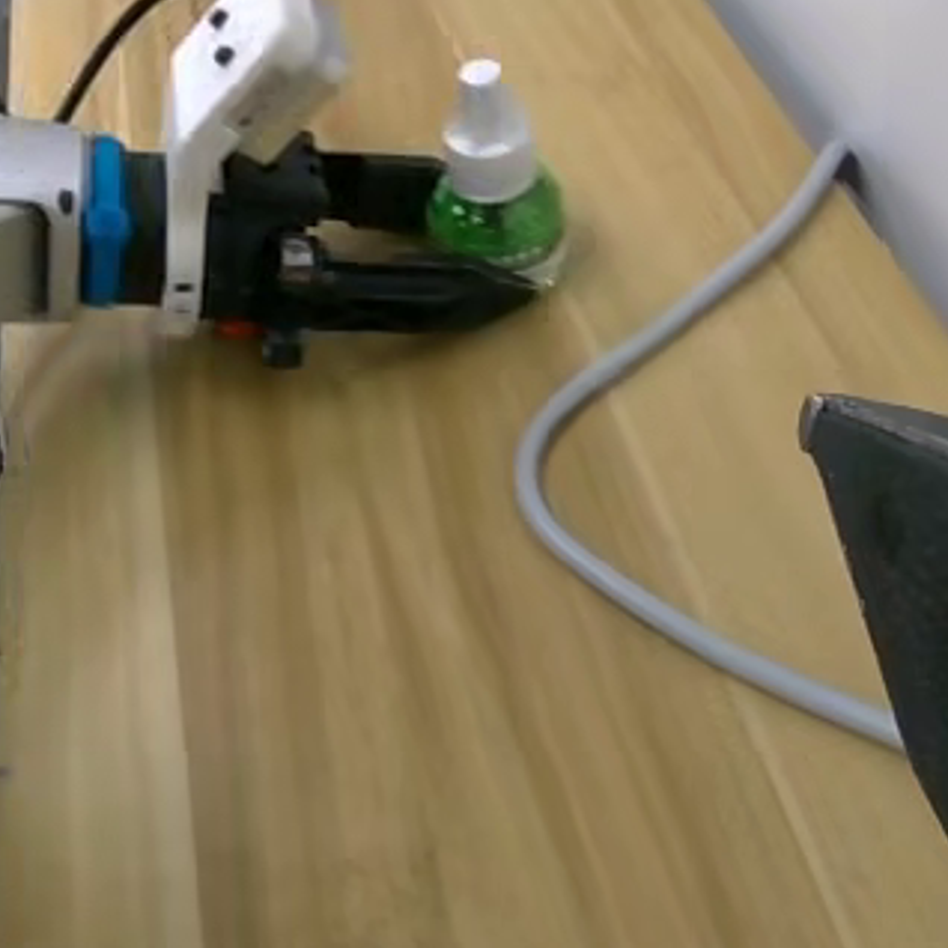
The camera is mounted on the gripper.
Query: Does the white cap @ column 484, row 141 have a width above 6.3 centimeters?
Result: No.
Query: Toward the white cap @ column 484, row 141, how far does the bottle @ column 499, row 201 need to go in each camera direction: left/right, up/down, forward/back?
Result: Left: 0.7 centimeters / up: 1.8 centimeters / back: 1.3 centimeters.
